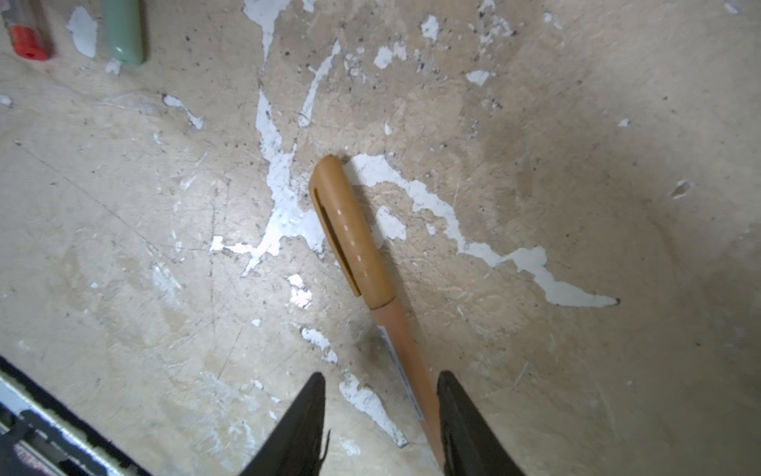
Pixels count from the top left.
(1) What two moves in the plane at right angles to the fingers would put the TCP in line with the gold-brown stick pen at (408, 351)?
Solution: right: 1.1 cm, up: 0.1 cm
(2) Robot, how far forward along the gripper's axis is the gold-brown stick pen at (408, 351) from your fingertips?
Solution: 1.6 cm
